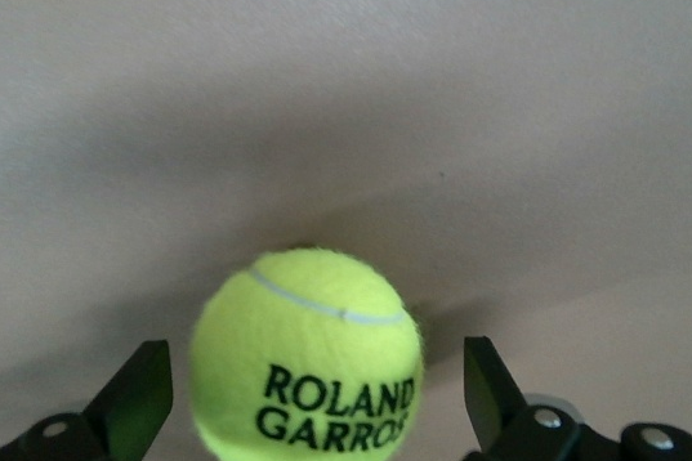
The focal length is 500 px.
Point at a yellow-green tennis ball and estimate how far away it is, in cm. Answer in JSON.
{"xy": [306, 347], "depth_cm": 12.8}
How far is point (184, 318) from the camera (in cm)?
17.6
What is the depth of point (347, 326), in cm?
13.3
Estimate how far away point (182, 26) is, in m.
0.152
